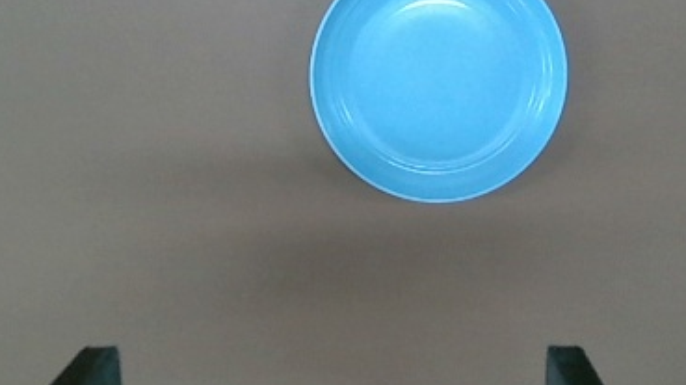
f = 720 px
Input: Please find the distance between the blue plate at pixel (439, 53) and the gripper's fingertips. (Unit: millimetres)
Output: 418 mm
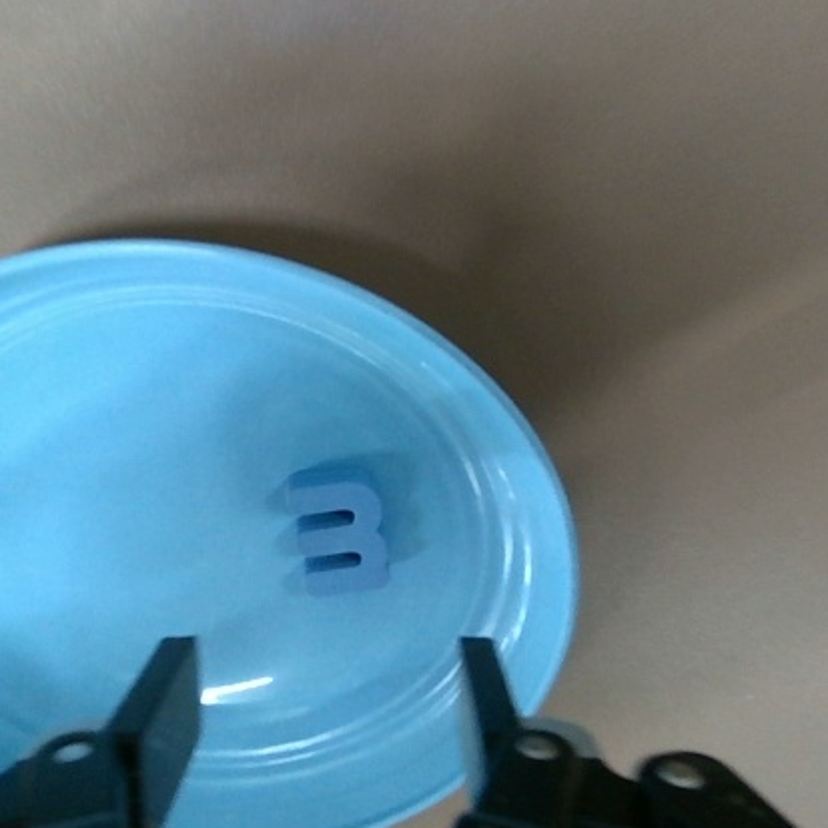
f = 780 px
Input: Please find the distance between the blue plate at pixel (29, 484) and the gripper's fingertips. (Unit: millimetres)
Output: 92 mm
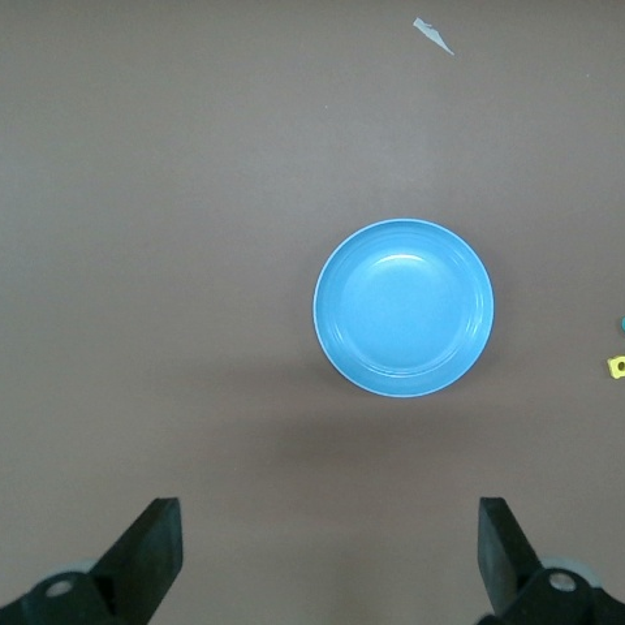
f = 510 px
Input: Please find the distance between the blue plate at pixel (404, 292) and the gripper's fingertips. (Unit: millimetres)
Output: 417 mm
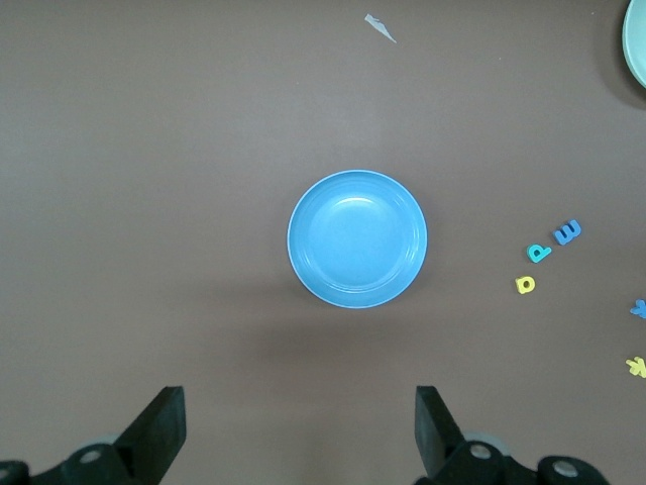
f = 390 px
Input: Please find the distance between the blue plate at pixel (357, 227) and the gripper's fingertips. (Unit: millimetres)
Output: 417 mm
